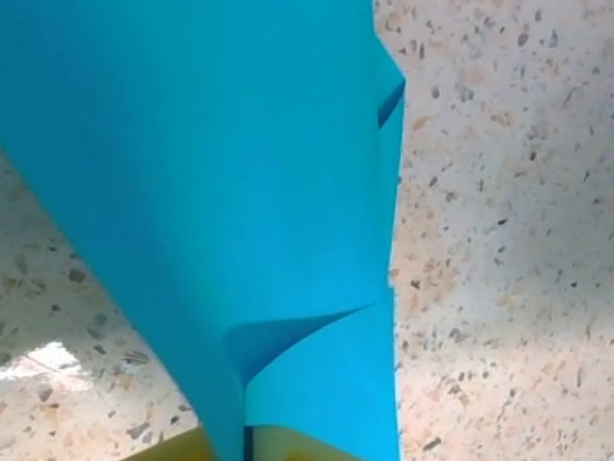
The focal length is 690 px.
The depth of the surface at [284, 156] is 11.4 cm.
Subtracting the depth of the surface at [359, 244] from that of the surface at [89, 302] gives -2.2 cm.
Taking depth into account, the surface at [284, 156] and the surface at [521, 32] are 6.5 cm apart.
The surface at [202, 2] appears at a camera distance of 9.9 cm.
